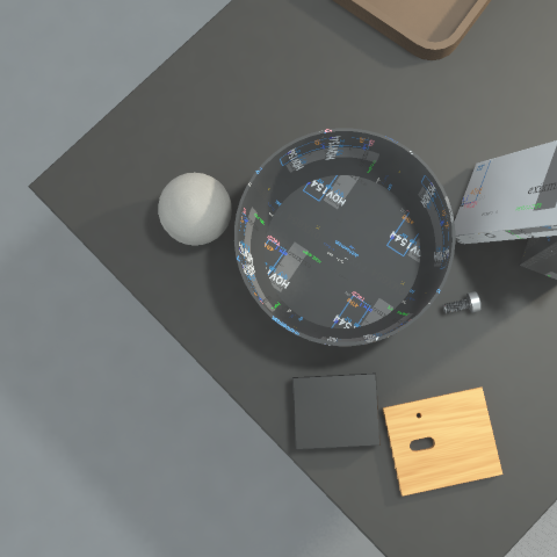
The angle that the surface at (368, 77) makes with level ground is 0 degrees.
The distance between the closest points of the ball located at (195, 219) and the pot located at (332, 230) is 1.6 cm.
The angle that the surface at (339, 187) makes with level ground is 0 degrees.
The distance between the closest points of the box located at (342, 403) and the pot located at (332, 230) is 3.0 cm.
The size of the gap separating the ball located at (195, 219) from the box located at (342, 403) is 14.5 cm.
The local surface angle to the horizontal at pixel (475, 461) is 0 degrees.
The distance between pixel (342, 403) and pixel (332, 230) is 16.4 cm.
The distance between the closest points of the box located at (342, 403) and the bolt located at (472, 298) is 8.6 cm.
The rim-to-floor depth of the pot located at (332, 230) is 7.6 cm.
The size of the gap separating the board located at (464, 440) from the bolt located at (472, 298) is 6.9 cm.
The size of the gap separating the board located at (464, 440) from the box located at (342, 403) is 0.5 cm.
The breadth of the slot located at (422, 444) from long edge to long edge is 1.1 cm.
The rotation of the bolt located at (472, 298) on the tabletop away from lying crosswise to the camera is 13 degrees.
